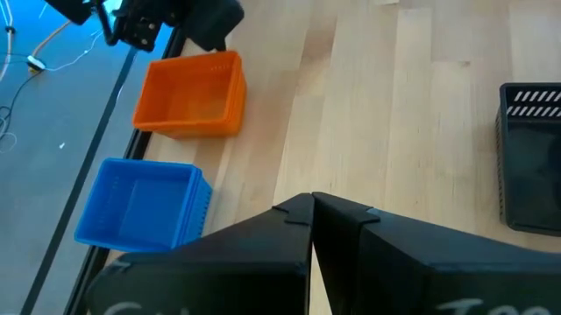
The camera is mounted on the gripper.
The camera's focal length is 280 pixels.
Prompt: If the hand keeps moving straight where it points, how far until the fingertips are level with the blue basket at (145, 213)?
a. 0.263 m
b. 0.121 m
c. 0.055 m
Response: a

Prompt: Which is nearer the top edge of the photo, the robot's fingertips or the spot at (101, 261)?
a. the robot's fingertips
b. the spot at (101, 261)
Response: a

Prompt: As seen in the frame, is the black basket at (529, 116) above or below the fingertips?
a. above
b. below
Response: a

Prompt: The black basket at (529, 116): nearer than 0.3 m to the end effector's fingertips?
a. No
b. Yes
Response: a

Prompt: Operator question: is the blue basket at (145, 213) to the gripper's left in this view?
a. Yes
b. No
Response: a

